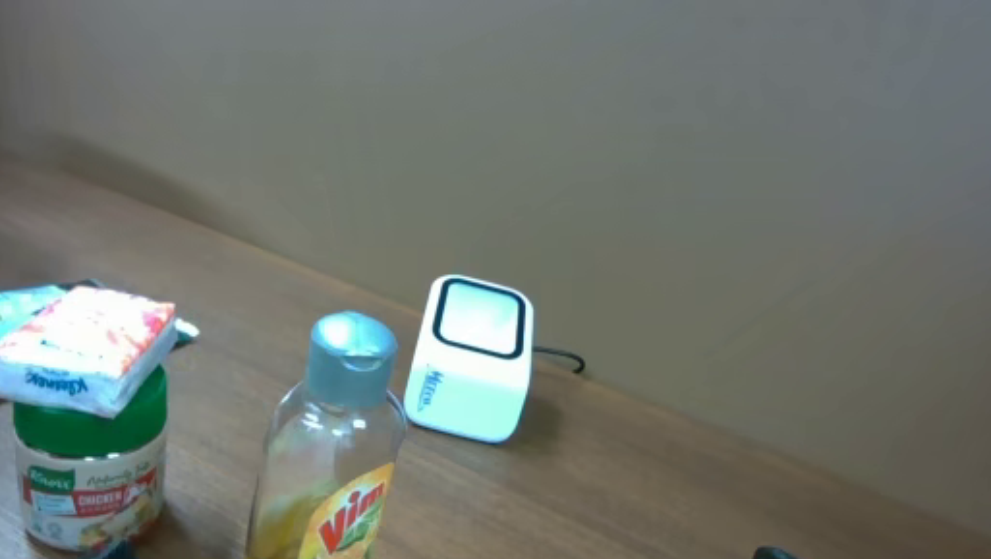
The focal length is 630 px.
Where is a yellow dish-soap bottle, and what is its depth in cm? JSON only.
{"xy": [339, 418], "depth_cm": 22.6}
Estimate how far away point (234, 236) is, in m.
0.764
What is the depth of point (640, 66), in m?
0.531
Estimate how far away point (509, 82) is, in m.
0.578
